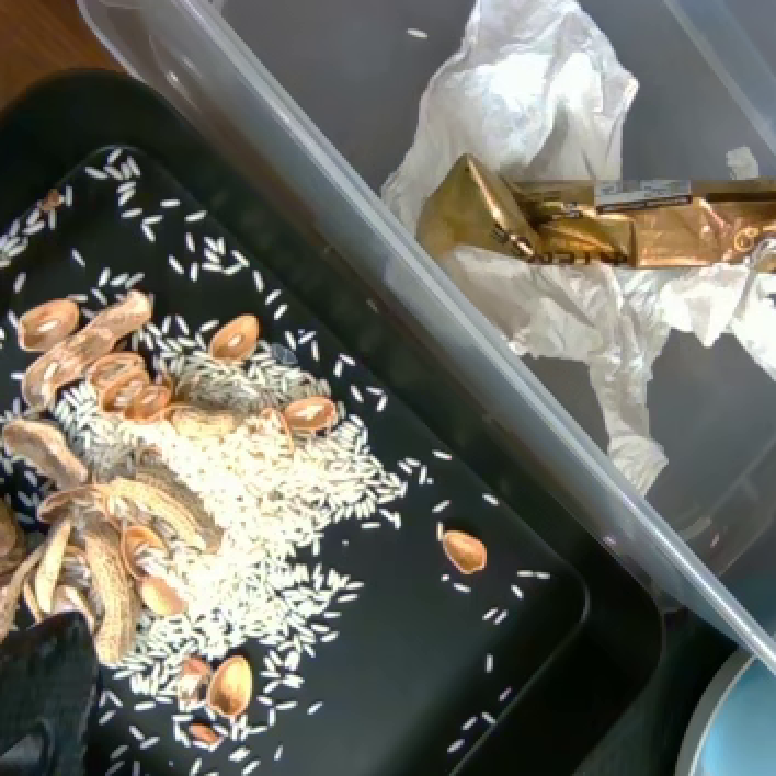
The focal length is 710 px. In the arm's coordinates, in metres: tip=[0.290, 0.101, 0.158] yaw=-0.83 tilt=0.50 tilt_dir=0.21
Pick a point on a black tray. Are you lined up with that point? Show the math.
Black tray: at (400, 680)
Where the gripper would land: (320, 475)
Offset right in the picture ≈ 0.030 m
Offset up in the picture ≈ -0.080 m
Picture right, in the arm's axes = (cos(yaw), sin(yaw)) = (cos(-0.83), sin(-0.83)) = (0.675, -0.738)
Picture up, in the arm's axes = (-sin(yaw), cos(yaw)) = (0.738, 0.675)
Move = offset right × picture right + offset up × picture up = 0.030 × (0.675, -0.738) + (-0.080) × (0.738, 0.675) = (-0.039, -0.076) m
Goal = tip + move = (0.290, 0.101) + (-0.039, -0.076) = (0.251, 0.025) m
Distance to move = √((-0.039)² + (-0.076)²) = 0.085 m
Lined up (within 0.02 m)? 0.085 ≥ 0.02, so no
